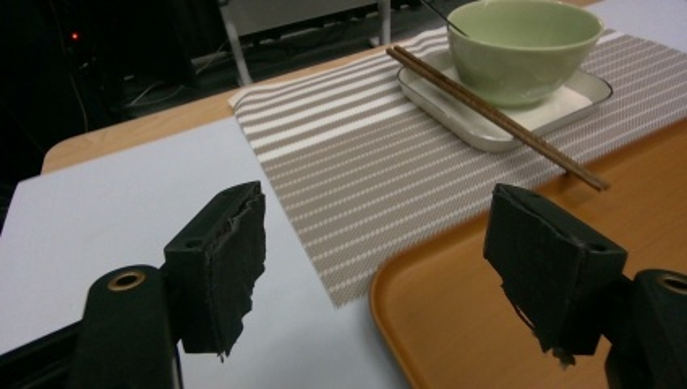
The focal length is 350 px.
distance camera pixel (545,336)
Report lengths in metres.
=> 0.077 m.
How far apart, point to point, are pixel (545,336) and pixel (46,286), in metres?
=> 0.284 m.
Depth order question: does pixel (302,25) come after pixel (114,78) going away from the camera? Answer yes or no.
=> Yes.
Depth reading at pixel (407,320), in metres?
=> 0.187 m.
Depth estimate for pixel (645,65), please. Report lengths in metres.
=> 0.359 m.
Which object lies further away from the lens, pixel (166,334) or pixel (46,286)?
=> Pixel (46,286).
